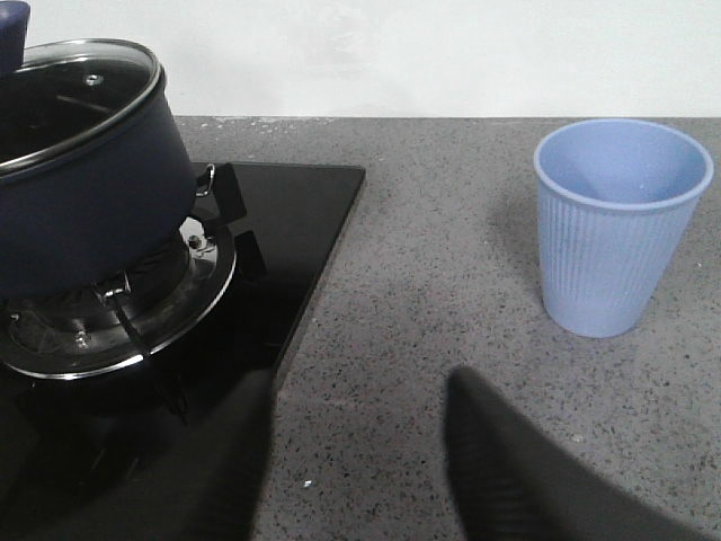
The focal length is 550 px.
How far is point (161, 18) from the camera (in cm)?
54.8
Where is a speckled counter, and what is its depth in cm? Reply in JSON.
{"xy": [452, 225], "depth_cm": 42.8}
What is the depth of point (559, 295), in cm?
31.7
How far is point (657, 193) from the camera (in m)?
0.301
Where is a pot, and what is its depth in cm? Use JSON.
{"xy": [78, 214], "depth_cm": 29.0}
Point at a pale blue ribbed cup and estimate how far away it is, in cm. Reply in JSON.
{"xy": [620, 225], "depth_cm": 25.7}
